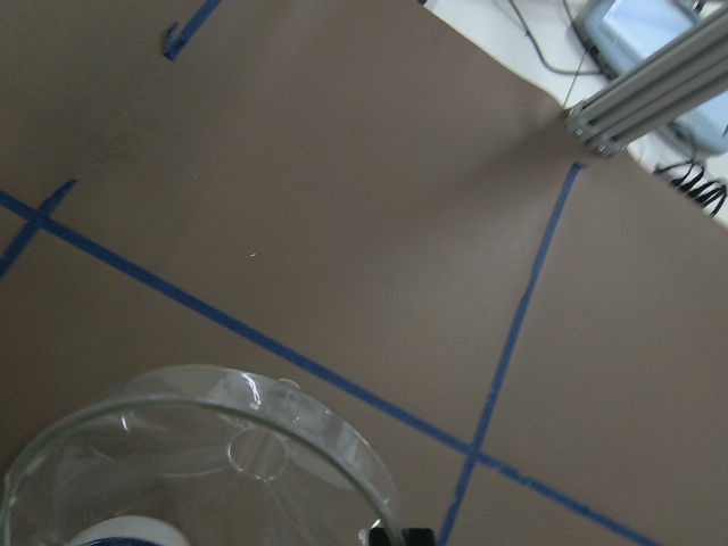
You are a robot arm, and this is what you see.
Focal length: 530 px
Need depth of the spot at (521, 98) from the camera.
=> 61.6 centimetres
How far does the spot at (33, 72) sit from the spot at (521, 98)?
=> 49.0 centimetres
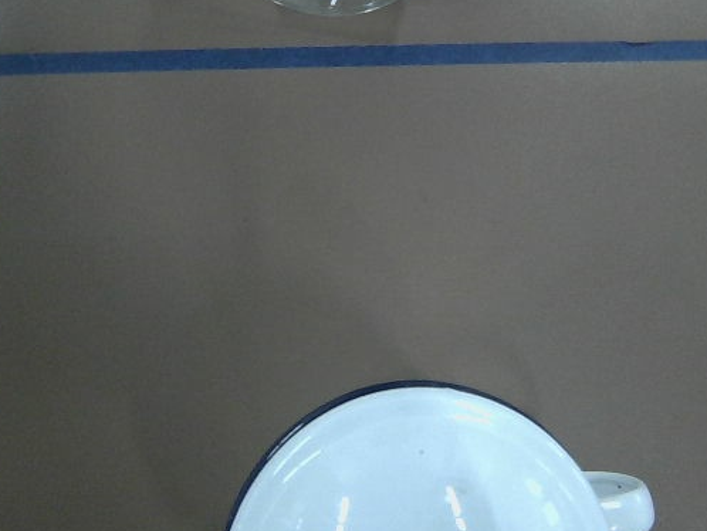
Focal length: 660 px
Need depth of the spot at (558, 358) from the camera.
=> 31.6 centimetres
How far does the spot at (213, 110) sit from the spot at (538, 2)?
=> 17.5 centimetres
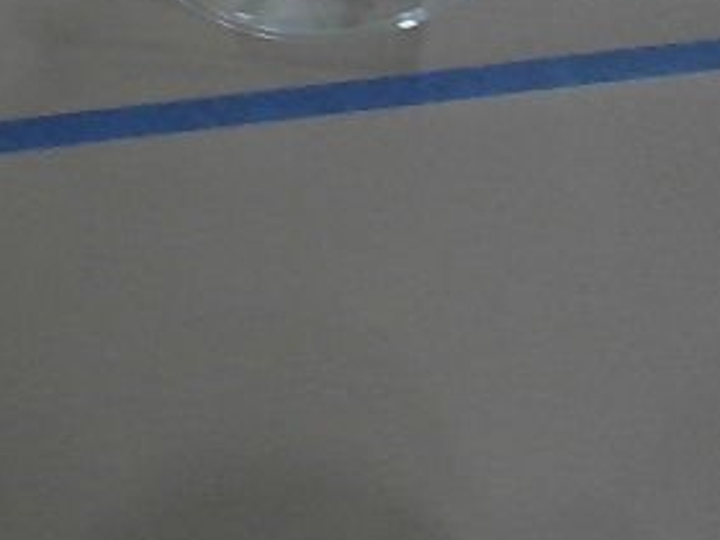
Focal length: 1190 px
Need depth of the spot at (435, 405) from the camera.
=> 34.9 centimetres
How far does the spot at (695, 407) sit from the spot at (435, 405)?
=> 7.7 centimetres
